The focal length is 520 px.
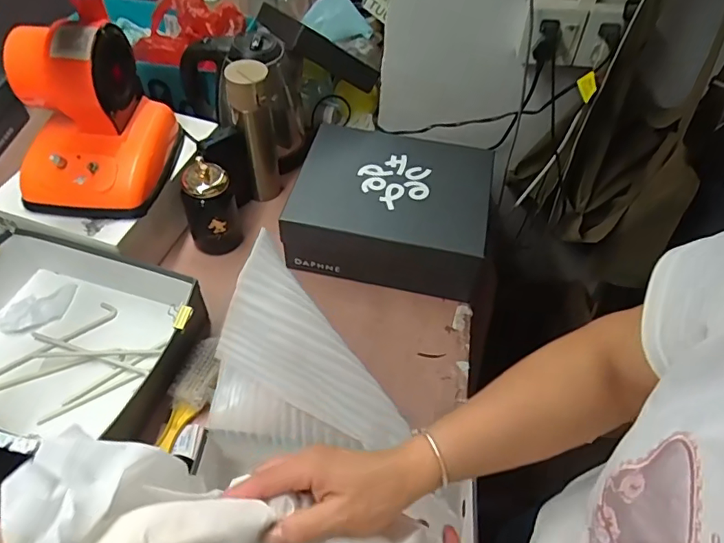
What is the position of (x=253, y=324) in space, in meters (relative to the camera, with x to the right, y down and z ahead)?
(-0.108, 0.052, 0.520)

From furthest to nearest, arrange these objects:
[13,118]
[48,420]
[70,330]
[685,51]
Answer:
[13,118], [685,51], [70,330], [48,420]

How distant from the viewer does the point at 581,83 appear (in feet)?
2.586

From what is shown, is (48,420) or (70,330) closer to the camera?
(48,420)

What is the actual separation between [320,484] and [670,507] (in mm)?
222

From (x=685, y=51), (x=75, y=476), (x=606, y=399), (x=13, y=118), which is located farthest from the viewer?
(x=13, y=118)

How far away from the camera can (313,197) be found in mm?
760

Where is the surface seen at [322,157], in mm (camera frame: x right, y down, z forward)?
(-61, -178, 811)

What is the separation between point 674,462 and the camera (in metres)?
0.263

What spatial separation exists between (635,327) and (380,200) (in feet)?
1.457

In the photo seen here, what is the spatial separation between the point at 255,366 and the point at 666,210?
72.1 centimetres

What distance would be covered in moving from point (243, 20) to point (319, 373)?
30.97 inches

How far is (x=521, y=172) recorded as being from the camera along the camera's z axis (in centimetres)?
100.7

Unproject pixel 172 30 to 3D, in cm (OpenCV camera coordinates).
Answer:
(-39.1, -49.9, 108.2)

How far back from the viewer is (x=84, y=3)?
2.205 feet

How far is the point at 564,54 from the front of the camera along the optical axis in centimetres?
82.8

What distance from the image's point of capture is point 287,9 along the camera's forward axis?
1088mm

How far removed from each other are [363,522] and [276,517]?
2.41 inches

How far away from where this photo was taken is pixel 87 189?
717mm

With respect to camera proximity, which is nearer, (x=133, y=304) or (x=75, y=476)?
(x=75, y=476)

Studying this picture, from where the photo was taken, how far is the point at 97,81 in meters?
0.673

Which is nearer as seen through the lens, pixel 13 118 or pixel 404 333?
pixel 404 333

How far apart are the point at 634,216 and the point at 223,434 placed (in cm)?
73.9
